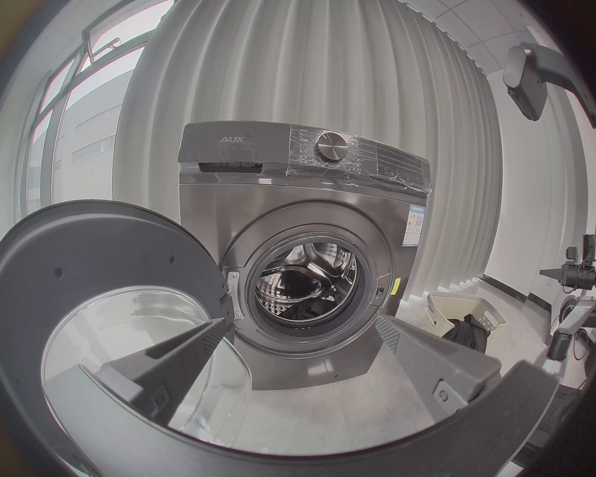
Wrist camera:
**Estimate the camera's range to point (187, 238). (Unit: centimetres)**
19.1 cm.

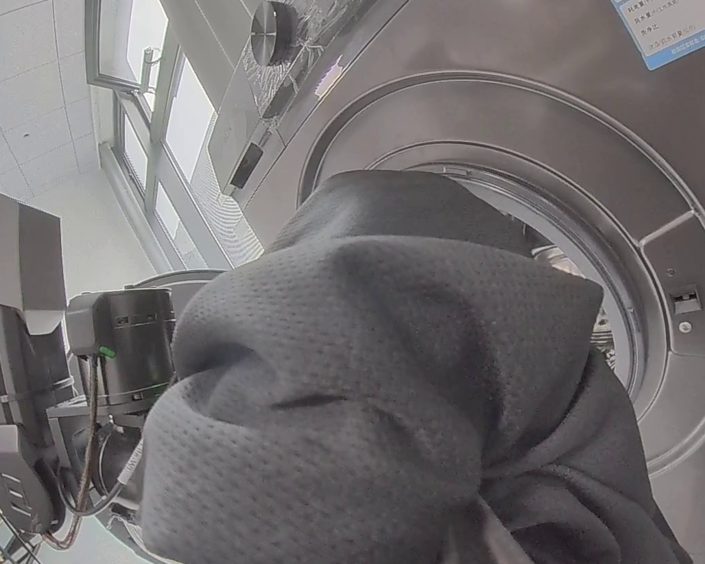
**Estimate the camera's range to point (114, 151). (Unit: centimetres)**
354.2 cm.

